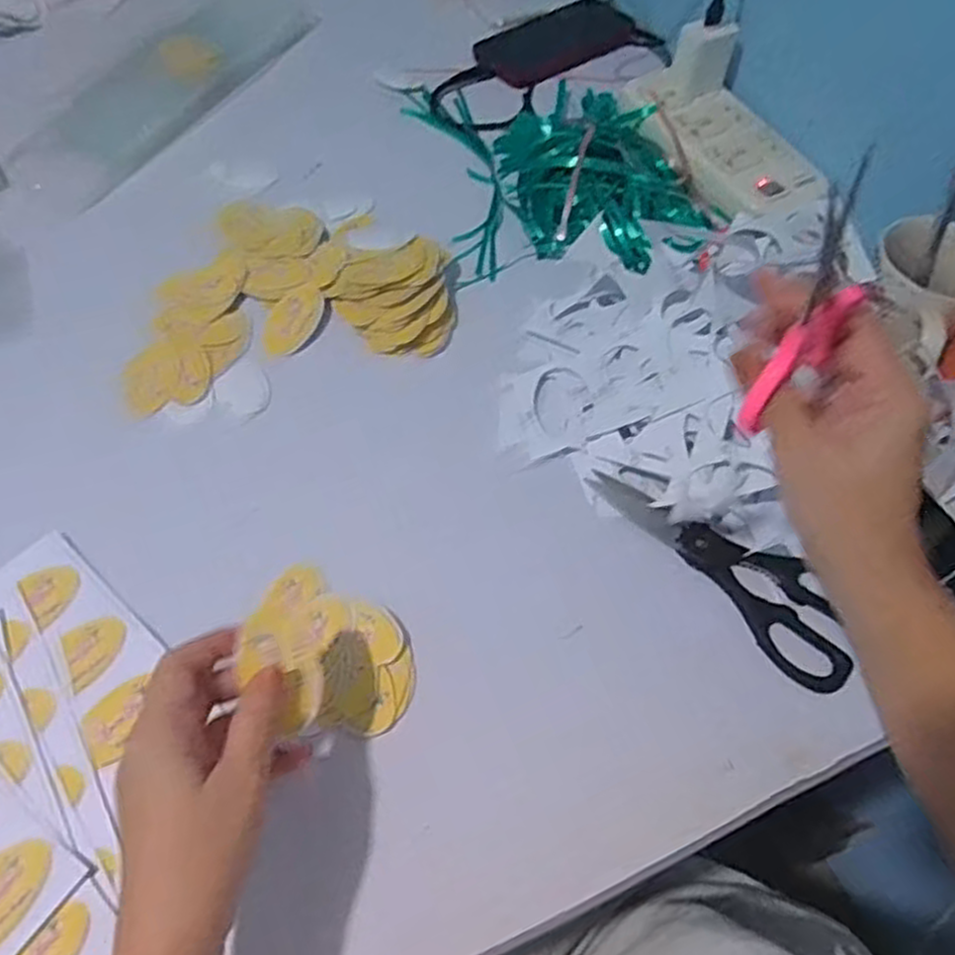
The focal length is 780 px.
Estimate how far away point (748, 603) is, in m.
0.48
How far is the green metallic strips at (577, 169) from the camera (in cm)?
68.6
